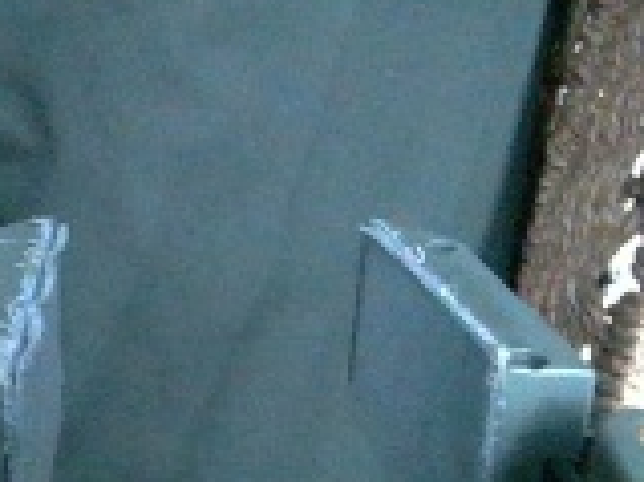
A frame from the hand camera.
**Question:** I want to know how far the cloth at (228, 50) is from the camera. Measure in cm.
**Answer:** Roughly 20.2 cm

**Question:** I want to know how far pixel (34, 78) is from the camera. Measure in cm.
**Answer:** Roughly 19.5 cm

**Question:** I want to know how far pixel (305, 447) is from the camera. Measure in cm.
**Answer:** Roughly 20.2 cm

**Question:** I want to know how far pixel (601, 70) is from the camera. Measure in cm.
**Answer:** Roughly 25.7 cm

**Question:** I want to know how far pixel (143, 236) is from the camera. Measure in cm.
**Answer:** Roughly 19.2 cm

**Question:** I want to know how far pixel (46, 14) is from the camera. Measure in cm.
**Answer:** Roughly 19.8 cm

